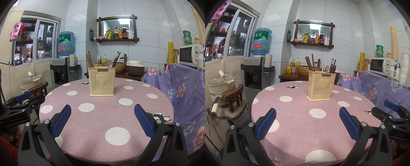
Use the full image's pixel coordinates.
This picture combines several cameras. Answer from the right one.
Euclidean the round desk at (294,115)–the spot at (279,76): 85.5 cm.
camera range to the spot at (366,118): 26.3 cm.
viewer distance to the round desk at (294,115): 28.5 cm.
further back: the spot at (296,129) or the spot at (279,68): The spot at (279,68).
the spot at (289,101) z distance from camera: 38.3 cm.
